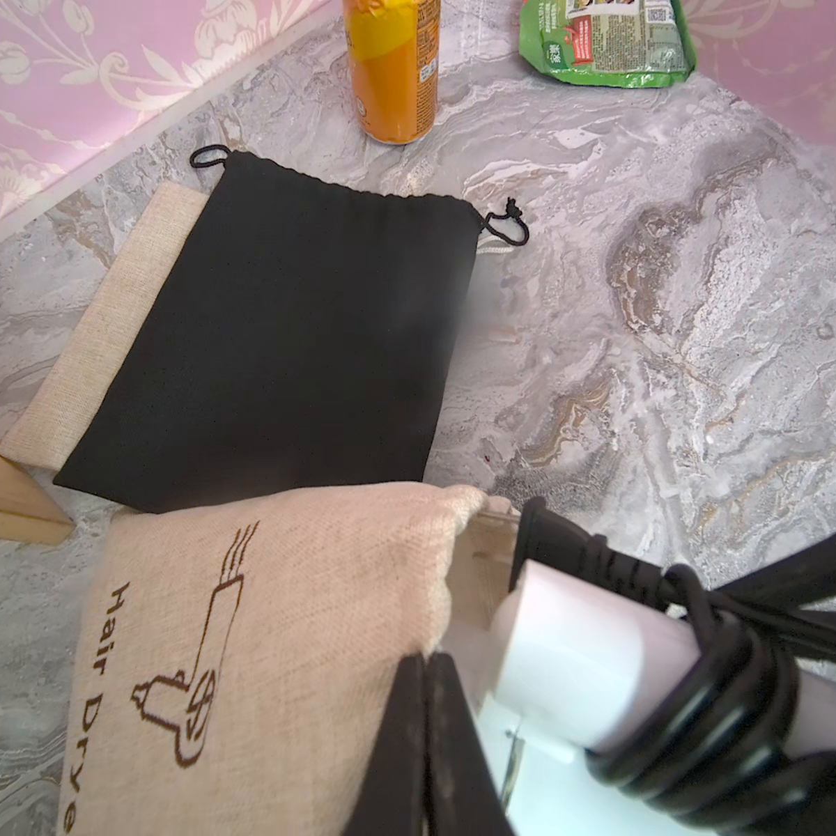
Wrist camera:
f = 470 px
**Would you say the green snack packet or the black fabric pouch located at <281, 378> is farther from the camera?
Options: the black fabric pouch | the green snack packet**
the green snack packet

